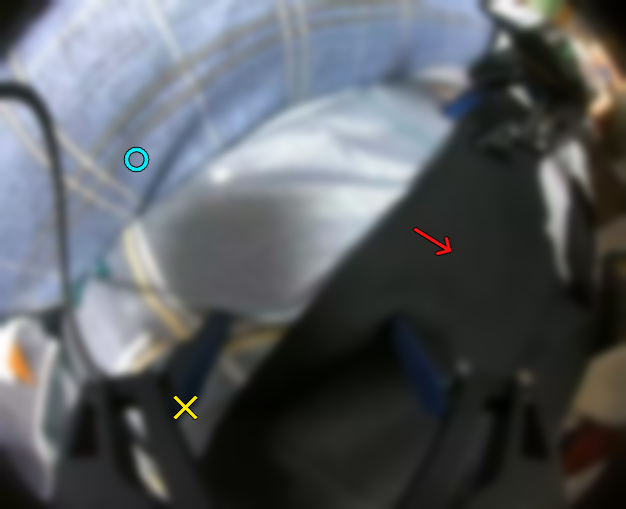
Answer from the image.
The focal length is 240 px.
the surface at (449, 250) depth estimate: 5.3in
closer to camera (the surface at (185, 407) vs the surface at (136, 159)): the surface at (185, 407)
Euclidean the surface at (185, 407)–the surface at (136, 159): 5.3in
